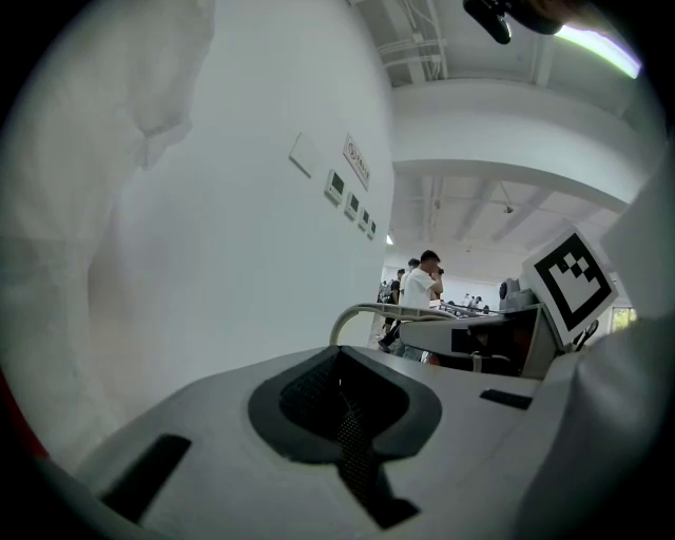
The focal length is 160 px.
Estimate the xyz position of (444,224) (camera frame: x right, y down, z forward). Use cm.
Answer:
(317.7, -134.5, 403.8)

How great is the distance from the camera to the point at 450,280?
4.925m

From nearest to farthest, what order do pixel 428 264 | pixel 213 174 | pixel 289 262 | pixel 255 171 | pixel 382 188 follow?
pixel 213 174
pixel 255 171
pixel 289 262
pixel 382 188
pixel 428 264

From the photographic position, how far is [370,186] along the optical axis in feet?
2.490

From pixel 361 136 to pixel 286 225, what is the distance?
624mm

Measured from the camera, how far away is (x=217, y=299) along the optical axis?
0.234m

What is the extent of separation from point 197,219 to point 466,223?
208.22 inches

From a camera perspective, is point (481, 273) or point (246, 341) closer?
point (246, 341)

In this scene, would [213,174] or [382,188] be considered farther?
[382,188]

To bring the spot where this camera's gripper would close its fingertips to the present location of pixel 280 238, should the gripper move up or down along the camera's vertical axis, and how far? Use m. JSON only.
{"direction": "up", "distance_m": 0.123}

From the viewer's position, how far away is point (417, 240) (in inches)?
200.00

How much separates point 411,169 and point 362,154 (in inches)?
31.54

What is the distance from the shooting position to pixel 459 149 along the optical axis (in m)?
0.878

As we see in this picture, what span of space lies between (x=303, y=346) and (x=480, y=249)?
6553 mm

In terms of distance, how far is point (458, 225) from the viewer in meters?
3.838

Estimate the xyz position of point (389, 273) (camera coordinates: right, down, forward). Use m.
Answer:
(1.820, 0.125, 5.215)

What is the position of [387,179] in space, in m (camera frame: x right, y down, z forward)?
(0.377, -0.658, 1.039)

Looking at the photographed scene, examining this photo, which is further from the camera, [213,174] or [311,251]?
[311,251]

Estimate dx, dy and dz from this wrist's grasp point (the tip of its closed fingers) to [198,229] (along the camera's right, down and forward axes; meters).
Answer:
(-0.216, -0.115, 0.085)

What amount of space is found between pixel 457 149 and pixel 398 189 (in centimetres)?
266.0

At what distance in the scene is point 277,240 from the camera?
0.336 meters

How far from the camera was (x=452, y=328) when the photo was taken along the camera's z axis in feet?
0.354

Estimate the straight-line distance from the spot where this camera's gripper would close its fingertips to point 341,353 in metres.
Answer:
0.013

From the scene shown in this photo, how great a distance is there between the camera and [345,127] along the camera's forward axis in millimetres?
488

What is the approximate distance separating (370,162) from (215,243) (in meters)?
0.817

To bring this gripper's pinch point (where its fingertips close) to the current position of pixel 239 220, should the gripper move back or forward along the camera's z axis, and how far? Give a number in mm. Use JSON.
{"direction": "forward", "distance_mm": 143}

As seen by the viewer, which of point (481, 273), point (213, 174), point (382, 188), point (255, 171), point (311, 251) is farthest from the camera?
point (481, 273)
